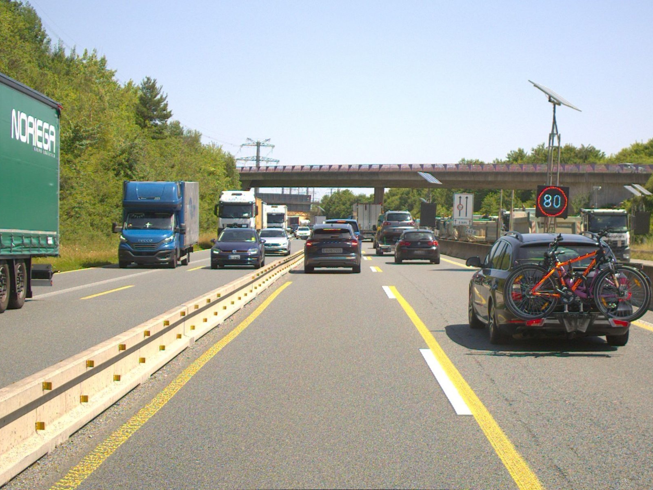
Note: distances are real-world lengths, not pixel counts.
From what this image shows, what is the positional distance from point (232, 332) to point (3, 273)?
206 inches

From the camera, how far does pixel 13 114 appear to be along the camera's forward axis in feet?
76.3

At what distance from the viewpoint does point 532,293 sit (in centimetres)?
1658

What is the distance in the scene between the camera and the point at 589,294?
16.0 metres

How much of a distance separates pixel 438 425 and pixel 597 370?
4570 millimetres

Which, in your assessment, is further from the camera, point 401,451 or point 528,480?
point 401,451

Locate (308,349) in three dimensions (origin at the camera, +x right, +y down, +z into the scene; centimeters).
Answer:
(-22, 127, 1704)

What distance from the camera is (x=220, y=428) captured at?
34.6 ft

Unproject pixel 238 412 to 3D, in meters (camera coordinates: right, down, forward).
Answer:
(-0.71, 1.35, 11.31)

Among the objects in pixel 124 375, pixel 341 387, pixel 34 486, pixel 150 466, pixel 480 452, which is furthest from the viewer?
pixel 341 387

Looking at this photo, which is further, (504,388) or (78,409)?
(504,388)

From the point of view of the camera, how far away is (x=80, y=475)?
8.53m

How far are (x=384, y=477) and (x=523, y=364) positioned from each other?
24.3ft

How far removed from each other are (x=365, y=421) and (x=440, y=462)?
1.94 m

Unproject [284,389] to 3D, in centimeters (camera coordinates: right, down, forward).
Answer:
(-39, 134, 1303)

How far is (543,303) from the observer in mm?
16136

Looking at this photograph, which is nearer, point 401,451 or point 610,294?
point 401,451

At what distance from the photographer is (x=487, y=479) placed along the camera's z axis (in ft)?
28.0

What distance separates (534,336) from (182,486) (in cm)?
899

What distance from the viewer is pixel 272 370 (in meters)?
14.9

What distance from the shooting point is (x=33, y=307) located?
2493 centimetres

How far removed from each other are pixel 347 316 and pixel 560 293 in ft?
24.3

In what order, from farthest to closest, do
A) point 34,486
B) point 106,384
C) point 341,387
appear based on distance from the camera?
point 341,387 → point 106,384 → point 34,486
